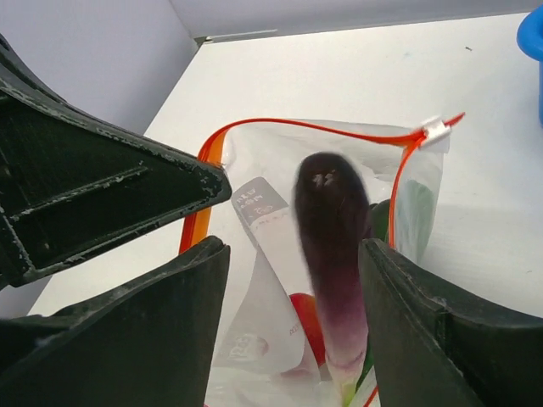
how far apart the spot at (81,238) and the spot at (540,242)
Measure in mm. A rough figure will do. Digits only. 376
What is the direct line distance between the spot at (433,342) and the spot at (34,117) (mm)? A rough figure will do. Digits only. 148
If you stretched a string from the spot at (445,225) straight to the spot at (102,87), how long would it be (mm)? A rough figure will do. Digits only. 596
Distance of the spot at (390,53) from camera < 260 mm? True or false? false
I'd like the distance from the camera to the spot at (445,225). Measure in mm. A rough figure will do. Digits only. 373
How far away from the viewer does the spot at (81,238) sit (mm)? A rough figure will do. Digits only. 149
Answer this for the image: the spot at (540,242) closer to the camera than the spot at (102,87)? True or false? true
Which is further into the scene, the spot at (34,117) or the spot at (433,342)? spot at (34,117)
